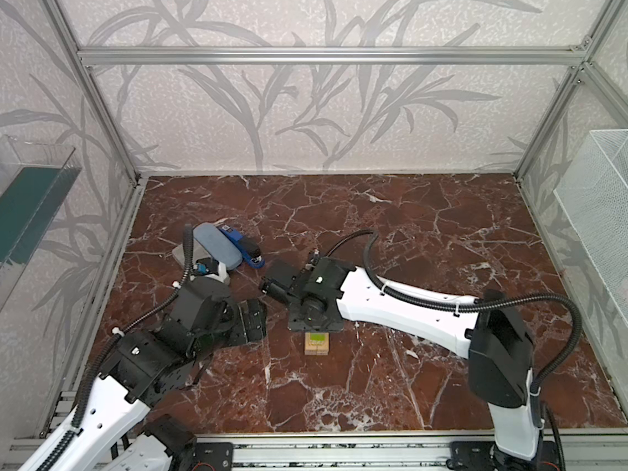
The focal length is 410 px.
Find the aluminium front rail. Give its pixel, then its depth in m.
(598, 463), 0.767 m
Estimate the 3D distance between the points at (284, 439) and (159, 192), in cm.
75.9
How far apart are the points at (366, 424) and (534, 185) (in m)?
0.871
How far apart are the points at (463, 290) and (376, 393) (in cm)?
33.7
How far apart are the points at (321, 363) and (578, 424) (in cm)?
51.9
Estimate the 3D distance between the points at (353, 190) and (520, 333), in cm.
73.8
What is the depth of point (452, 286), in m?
1.003
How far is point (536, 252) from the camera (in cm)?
107.1
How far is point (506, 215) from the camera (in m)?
1.147
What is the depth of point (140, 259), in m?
1.049
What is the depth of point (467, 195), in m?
1.201
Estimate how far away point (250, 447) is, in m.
0.783
